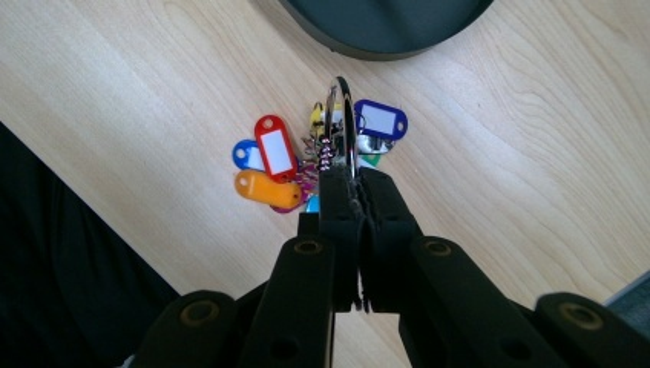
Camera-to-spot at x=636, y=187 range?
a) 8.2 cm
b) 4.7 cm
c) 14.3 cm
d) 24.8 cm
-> d)
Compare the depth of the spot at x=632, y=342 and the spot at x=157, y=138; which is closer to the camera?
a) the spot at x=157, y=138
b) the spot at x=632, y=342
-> b)
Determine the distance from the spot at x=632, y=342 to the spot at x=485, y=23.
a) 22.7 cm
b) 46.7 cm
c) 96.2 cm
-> a)
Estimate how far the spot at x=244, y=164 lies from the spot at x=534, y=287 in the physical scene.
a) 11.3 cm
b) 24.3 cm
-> b)
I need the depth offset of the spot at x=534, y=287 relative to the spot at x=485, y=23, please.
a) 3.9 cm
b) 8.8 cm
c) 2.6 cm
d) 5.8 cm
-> a)
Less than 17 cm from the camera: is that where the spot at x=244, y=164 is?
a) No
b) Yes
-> a)
